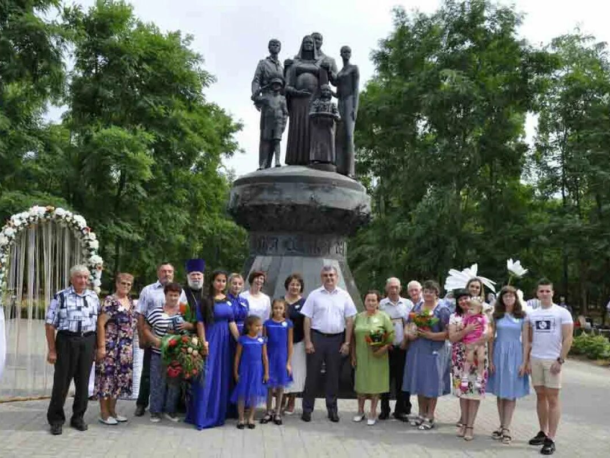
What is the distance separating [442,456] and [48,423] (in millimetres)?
3984

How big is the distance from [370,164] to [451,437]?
82.2 feet

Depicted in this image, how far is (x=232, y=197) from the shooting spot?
32.8 ft

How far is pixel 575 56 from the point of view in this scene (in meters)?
26.3

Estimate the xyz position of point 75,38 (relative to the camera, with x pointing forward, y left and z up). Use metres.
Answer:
(19.20, 6.67, 5.51)

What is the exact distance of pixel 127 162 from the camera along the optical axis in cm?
2104

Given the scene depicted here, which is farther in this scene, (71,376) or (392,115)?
(392,115)

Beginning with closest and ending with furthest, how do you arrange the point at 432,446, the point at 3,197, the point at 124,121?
the point at 432,446
the point at 3,197
the point at 124,121

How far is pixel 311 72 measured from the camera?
1035 cm

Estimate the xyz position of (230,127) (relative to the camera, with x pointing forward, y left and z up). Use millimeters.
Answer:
(33038, 3703, 5026)

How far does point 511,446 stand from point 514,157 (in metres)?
21.7

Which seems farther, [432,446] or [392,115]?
[392,115]

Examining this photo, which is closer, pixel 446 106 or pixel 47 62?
pixel 47 62

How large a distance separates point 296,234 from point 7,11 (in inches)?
505

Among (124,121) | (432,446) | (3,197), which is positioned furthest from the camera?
(124,121)

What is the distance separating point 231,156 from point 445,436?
2748cm

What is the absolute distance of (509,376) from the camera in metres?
6.66

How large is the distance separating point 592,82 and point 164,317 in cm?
2202

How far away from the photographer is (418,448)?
6277mm

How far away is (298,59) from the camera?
34.5ft

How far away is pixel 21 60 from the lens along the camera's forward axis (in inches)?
719

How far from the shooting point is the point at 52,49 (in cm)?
1850

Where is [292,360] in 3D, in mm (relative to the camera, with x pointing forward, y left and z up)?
(7472, 135, -1477)
